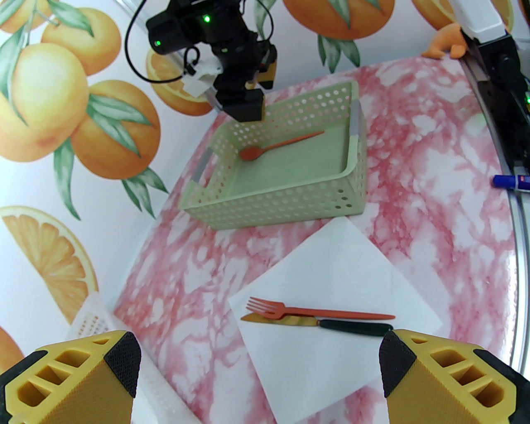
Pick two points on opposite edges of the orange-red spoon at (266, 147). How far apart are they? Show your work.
Real size ≈ 15.9 cm
Edges: (239, 157), (316, 131)
Size in the image = sqrt((316 - 239)^2 + (157 - 131)^2) = 81 px
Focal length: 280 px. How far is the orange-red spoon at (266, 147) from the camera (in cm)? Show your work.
Depth = focal length * real size / size in the image = 280 * 15.9 / 81 = 55.0 cm
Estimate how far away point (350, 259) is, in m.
0.313
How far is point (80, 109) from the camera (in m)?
0.526
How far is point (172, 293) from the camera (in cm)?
46.2
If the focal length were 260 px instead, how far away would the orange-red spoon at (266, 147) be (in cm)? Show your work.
Depth = focal length * real size / size in the image = 260 * 15.9 / 81 = 51.0 cm
